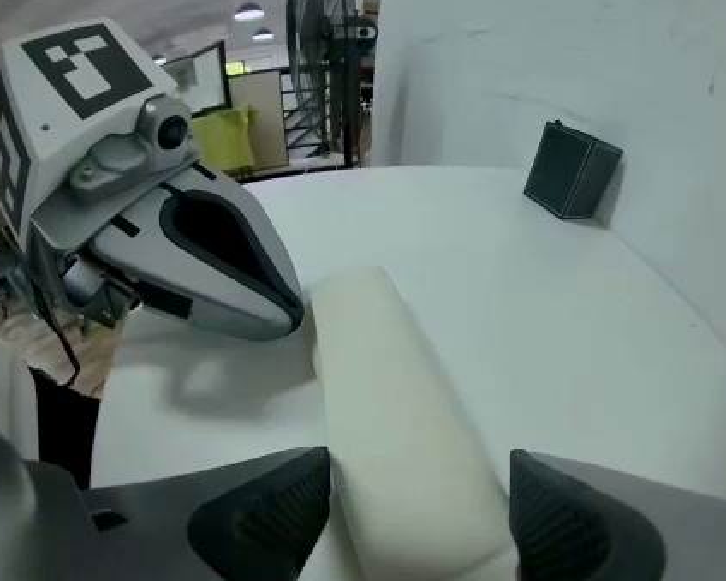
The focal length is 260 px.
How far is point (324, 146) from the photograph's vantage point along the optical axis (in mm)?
2379

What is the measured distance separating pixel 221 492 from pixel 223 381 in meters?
0.116

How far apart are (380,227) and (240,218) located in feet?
0.500

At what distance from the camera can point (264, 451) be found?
119 mm

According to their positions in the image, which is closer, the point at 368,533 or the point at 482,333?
the point at 368,533

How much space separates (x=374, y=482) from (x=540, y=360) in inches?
5.34

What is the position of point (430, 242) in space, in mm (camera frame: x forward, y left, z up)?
(249, -65, 48)

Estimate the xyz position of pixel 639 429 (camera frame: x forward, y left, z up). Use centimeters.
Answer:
(9.5, -18.0, -8.9)

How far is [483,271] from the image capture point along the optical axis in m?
0.214

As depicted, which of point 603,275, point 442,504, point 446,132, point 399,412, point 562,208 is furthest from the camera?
point 446,132

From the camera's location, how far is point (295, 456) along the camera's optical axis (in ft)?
0.267

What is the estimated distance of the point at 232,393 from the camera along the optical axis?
5.70 inches

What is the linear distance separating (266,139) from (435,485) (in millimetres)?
2668

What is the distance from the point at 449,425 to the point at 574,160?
0.359 meters

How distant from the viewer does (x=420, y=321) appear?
0.177 metres

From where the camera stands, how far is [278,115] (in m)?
2.111

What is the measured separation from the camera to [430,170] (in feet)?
1.331

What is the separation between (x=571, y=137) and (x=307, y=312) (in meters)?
0.372

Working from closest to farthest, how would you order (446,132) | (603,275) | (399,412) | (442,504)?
(442,504)
(399,412)
(603,275)
(446,132)

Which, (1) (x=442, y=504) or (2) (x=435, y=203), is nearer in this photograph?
(1) (x=442, y=504)

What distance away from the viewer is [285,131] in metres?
2.238

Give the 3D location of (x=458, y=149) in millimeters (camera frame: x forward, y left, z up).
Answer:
(666, -253, 407)
